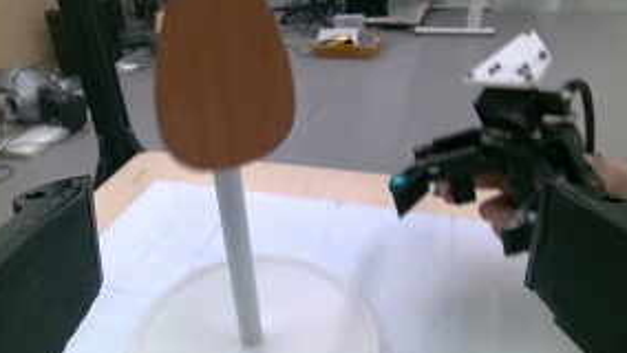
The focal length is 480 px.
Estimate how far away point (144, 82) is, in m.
2.833
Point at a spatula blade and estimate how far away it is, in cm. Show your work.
Pixel: (224, 43)
Endpoints: (160, 39), (281, 39)
Span in pixels = 281 - 160 = 121 px
Actual span: about 6.2 cm
Depth = focal length * actual span / span in pixels = 480 * 6.2 / 121 = 24.6 cm
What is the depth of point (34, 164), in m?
2.099
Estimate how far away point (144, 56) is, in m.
3.322
